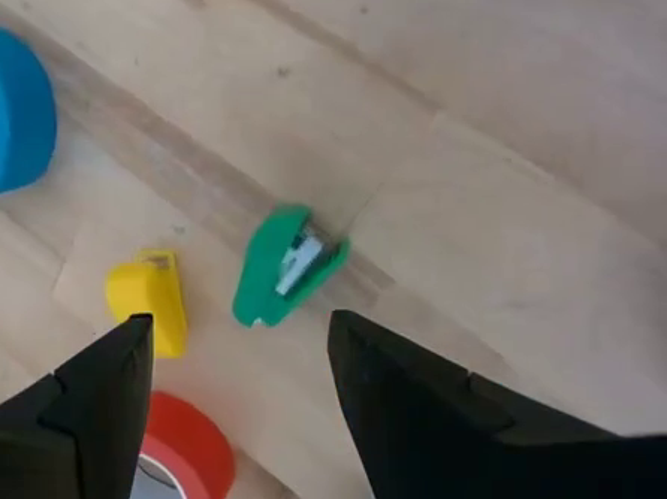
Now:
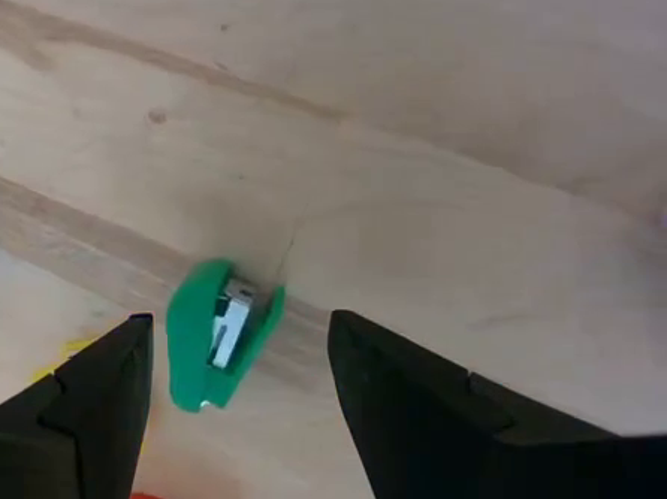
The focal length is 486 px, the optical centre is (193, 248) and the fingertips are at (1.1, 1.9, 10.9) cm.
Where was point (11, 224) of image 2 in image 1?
[122, 134]
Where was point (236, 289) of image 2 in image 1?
[312, 231]
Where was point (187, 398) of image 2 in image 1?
[245, 313]
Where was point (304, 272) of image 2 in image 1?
[369, 230]
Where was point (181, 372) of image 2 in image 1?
[247, 292]
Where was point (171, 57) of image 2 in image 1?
[309, 23]
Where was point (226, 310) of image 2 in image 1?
[300, 246]
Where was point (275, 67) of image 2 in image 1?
[397, 54]
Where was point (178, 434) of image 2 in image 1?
[226, 342]
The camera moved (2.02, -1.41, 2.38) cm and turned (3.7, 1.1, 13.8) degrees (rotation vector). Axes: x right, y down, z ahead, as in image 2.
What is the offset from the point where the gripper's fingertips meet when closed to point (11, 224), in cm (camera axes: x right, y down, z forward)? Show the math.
Same point in image 1: (122, 134)
Lens distortion: small
Without the rotation = (122, 134) rotated by (-3.7, -1.1, -13.8) degrees = (92, 187)
Shift in x = 92 - 11 = 81 px
Pixels from centre = 92 - 193 = -101 px
Depth = (focal length * move right - pixels from centre * move ahead) / shift = (486 * 2.02 - (-101) * 2.38) / 81 = (981.72 - (-240.38)) / 81 = 1222.1 / 81 = 15.1 cm
Right of the camera = (x - centre x) * depth / focal length = (11 - 193) * 15.1 / 486 = -5.7 cm
Down from the camera = (y - centre y) * depth / focal length = (224 - 248) * 15.1 / 486 = -0.7 cm
Offset = (right, down, depth) - fingertips = (-5.7, -0.7, 15.1) - (1.1, 1.9, 10.9) = (-6.8, -2.6, 4.2) cm
Between the fingers? no
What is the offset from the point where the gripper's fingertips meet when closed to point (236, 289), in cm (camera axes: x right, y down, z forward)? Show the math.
Same point in image 1: (312, 231)
Lens distortion: small
Without the rotation = (312, 231) rotated by (-3.7, -1.1, -13.8) degrees = (298, 235)
Shift in x = 298 - 236 = 62 px
Pixels from centre = 298 - 193 = 105 px
Depth = (focal length * move right - pixels from centre * move ahead) / shift = (486 * 2.02 - 105 * 2.38) / 62 = (981.72 - 249.9) / 62 = 731.82 / 62 = 11.8 cm
Right of the camera = (x - centre x) * depth / focal length = (236 - 193) * 11.8 / 486 = 1.0 cm
Down from the camera = (y - centre y) * depth / focal length = (289 - 248) * 11.8 / 486 = 1.0 cm
Offset = (right, down, depth) - fingertips = (1.0, 1.0, 11.8) - (1.1, 1.9, 10.9) = (-0.1, -0.9, 0.9) cm
Between the fingers? maybe
